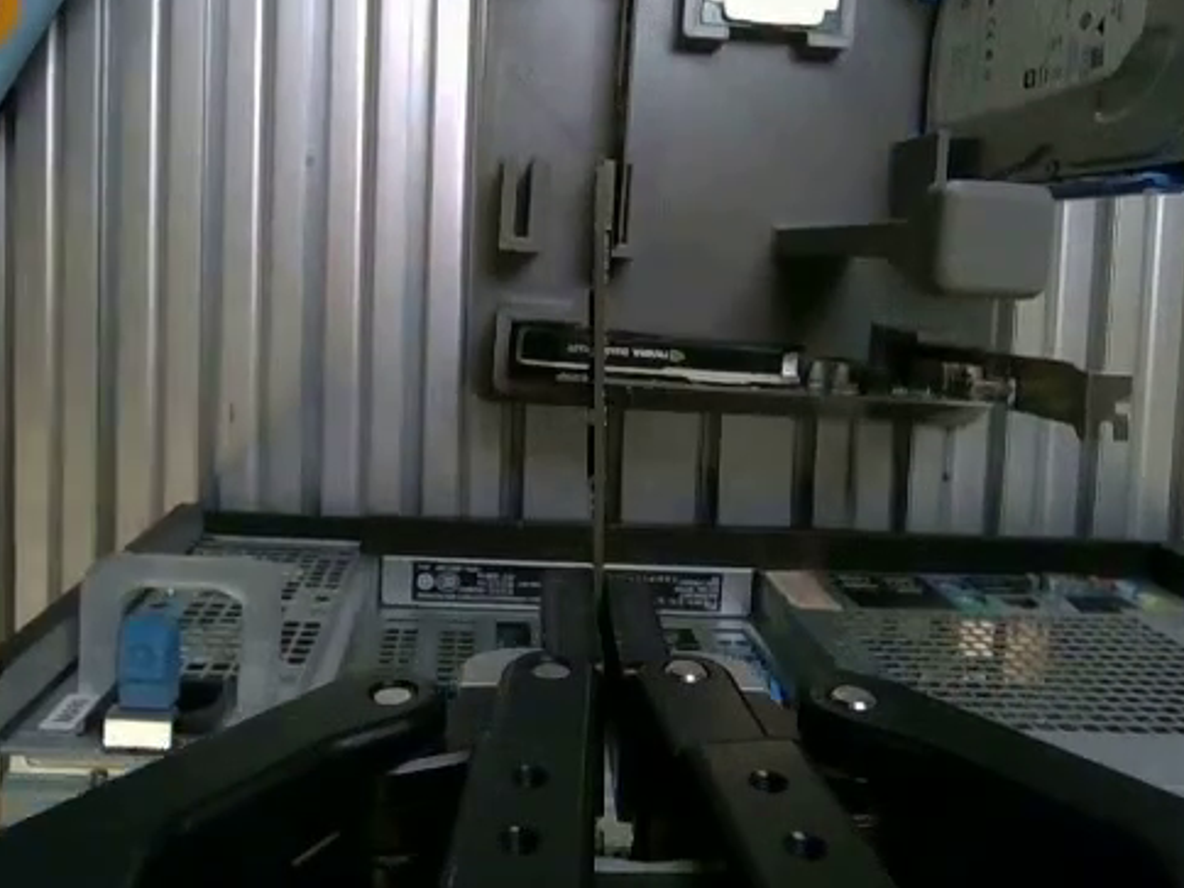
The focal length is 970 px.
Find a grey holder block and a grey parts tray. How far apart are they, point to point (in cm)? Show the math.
Grey holder block: at (121, 576), depth ~ 24.2 cm
Grey parts tray: at (752, 130), depth ~ 37.3 cm
Offset across the image ~ 23.6 cm
Depth offset = 37.3 - 24.2 = 13.1 cm
Straight-line distance = sqrt(offset across the image**2 + depth offset**2) = sqrt(23.6**2 + 13.1**2) = 27.0 cm
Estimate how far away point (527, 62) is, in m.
0.369
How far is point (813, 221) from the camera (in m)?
0.376
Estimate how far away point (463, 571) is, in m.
0.368
